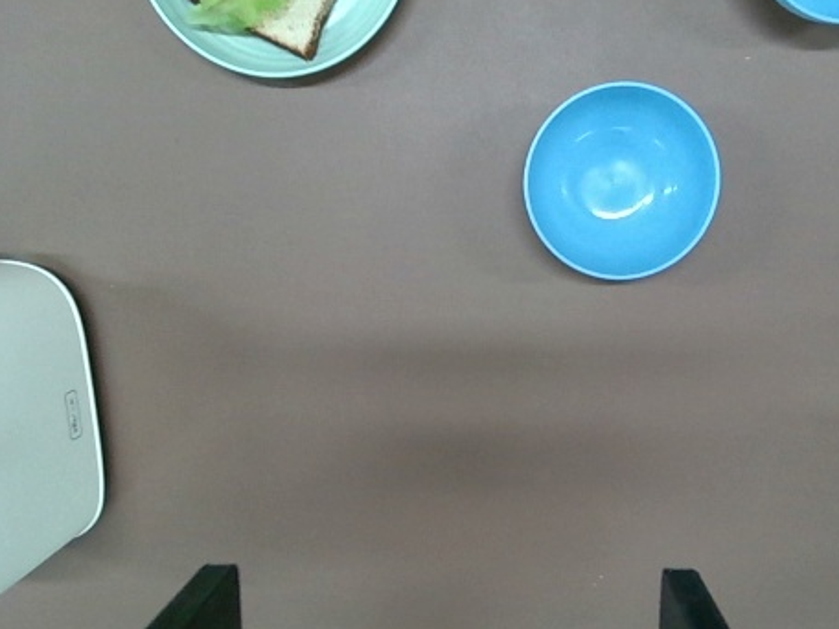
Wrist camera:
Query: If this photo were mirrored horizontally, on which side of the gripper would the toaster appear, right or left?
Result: right
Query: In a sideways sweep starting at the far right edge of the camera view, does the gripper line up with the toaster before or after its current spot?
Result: after
